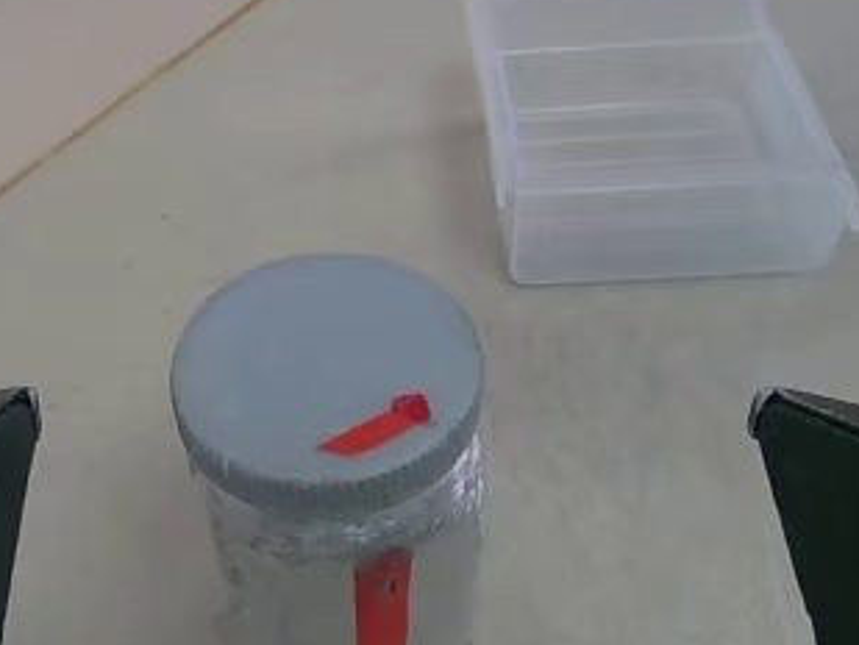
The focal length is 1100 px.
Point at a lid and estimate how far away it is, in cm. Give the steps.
Location: (323, 379)
Endpoints: (170, 383), (479, 383)
Apparent size = 479 - 170 = 309 px
Actual size: about 4.5 cm
Depth = focal length * actual size / apparent size = 1100 * 4.5 / 309 = 16.0 cm
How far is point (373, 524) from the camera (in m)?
0.165
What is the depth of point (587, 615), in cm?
24.3
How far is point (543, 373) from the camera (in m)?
0.289
